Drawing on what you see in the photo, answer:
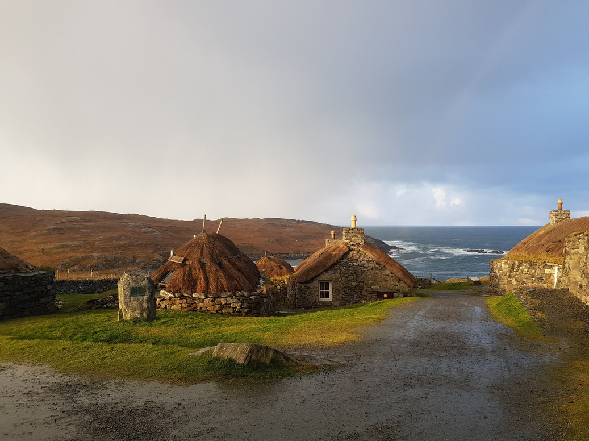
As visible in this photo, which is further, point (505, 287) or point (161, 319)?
point (505, 287)

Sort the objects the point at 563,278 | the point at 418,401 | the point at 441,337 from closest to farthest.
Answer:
the point at 418,401 < the point at 441,337 < the point at 563,278

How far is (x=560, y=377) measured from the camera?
826 cm

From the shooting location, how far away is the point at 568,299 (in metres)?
15.8

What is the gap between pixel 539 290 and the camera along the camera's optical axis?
58.6ft

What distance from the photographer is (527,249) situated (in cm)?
2986

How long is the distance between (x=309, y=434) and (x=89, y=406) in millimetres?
4360

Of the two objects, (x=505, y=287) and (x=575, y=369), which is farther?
(x=505, y=287)

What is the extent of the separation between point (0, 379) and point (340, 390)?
26.1 ft

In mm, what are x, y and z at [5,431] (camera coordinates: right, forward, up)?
(-4888, 6072, -3565)

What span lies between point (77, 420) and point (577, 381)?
10.2m

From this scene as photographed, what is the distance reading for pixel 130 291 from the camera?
564 inches

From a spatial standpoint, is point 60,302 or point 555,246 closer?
point 60,302

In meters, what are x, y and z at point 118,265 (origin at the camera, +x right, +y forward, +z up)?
(-29.77, 61.15, -7.61)

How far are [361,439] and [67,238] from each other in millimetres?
84578

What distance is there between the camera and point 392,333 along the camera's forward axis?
12796mm

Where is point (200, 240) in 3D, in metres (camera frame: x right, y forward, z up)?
(-5.40, 20.75, -1.15)

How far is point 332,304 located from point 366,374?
17613 mm

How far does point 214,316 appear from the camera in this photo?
1683cm

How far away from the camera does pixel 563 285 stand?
1814 cm

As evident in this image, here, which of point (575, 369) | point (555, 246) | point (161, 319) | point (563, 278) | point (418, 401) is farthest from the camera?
point (555, 246)

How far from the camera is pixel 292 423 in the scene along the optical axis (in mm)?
6205

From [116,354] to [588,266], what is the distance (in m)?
17.9
